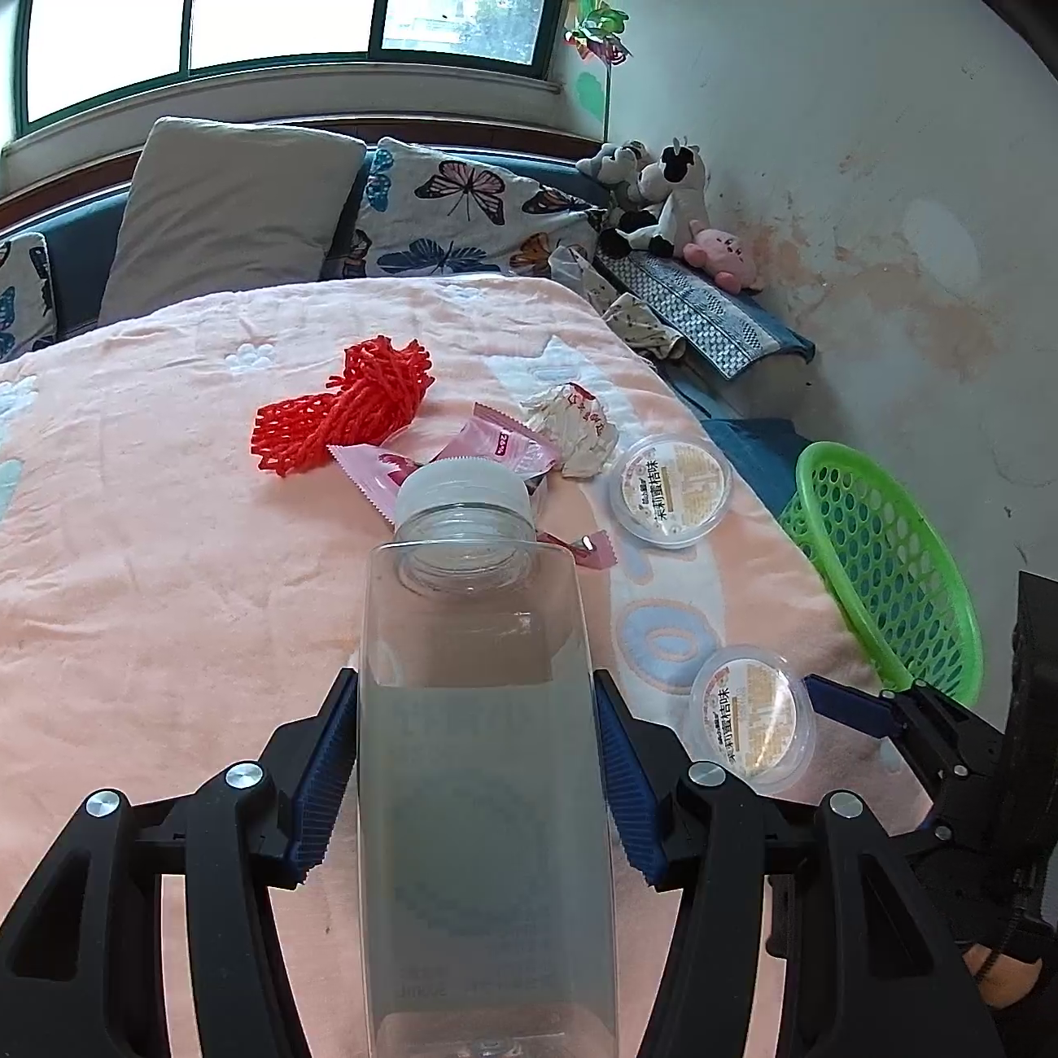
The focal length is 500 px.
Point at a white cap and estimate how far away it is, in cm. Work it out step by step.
Pixel: (469, 479)
Endpoints: (399, 491), (526, 491)
Span in pixels = 526 − 399 = 127 px
Real span ≈ 3.4 cm
Depth = focal length × real span / span in pixels = 500 × 3.4 / 127 = 13.4 cm
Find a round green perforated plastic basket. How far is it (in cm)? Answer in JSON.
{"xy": [899, 589], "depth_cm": 38.5}
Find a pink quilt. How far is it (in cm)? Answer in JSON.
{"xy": [116, 604], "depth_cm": 20.6}
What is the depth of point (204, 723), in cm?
18.1
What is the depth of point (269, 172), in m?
0.747
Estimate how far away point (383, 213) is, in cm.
89.6
